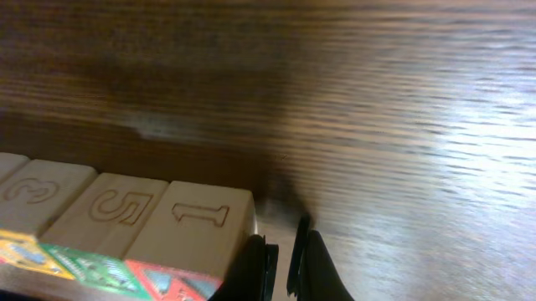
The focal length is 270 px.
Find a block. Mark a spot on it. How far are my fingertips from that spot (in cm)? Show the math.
Where the fingertips would meet: at (265, 249), depth ≈ 9.5 cm
Block: at (43, 187), depth ≈ 9.4 cm
Forward = object depth - fingertip depth = 9.4 - 9.5 = -0.1 cm
Right of the fingertips ≈ -7.7 cm
Down from the fingertips ≈ -2.2 cm
Distance = √(forward² + right² + down²) = √((-0.1)² + (-7.7)² + (-2.2)²) = 8.0 cm
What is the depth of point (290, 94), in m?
0.065
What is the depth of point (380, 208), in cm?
8.4
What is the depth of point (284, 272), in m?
0.123
